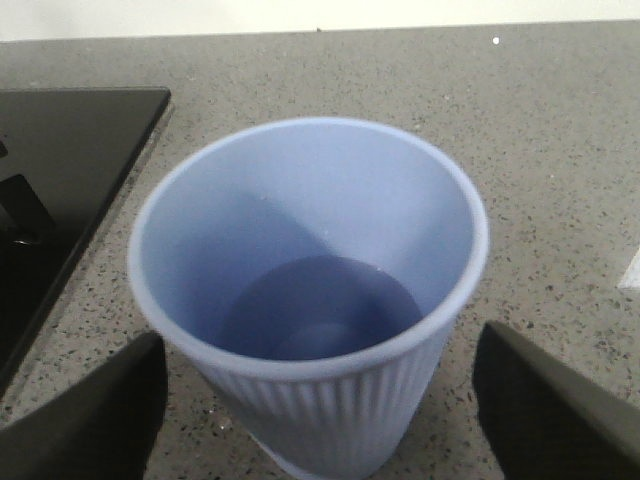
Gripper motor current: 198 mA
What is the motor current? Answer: The gripper motor current is 198 mA.
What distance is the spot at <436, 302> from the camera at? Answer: 0.139 m, roughly.
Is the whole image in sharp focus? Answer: No, the dark shapes at the lower corners are blurry while the middle is clearer.
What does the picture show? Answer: An empty pale blue cup with ribbed sides stands on a speckled grey-brown surface, with a black object at the left and dark gripper fingers at the lower edges.
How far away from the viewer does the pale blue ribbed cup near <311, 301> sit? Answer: Its depth is about 0.181 m.
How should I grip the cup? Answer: Gently, around its sides.
